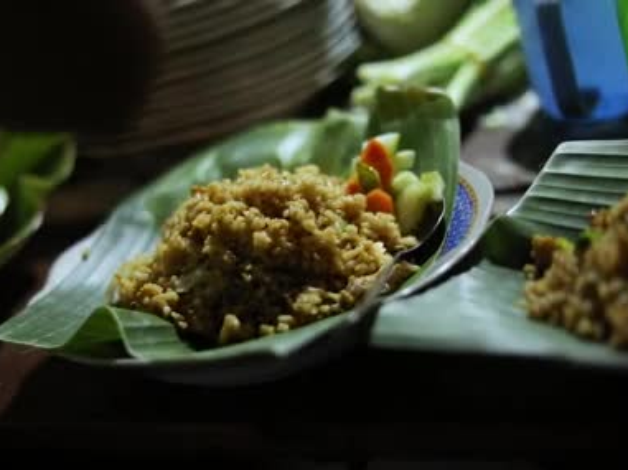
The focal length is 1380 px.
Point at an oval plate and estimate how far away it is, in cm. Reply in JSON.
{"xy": [330, 342], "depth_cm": 65.8}
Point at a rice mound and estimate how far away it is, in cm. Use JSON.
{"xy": [264, 254], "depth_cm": 69.9}
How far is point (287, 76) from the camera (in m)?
0.94
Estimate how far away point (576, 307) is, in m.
0.60
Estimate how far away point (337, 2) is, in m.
0.96
